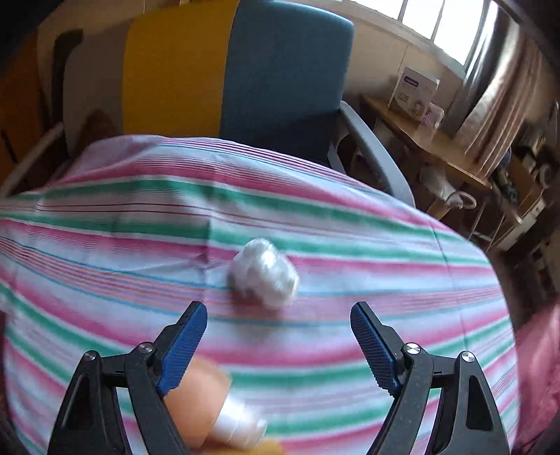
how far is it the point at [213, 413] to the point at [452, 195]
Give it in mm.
880
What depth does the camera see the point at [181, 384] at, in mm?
110
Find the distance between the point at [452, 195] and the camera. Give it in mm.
583
